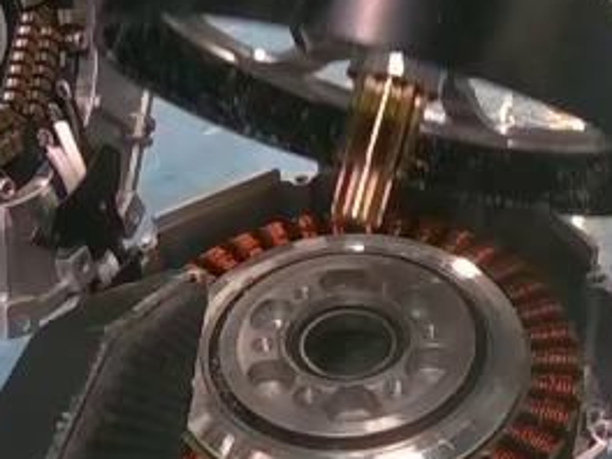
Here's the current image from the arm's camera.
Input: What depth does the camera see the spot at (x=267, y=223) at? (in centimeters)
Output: 17.9
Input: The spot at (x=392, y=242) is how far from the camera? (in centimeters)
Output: 16.6
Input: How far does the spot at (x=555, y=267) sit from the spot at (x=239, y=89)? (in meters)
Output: 0.065
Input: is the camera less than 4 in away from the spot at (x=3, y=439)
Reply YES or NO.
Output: YES.
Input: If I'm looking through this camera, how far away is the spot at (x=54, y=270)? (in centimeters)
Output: 14.9
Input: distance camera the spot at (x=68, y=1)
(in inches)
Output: 6.1
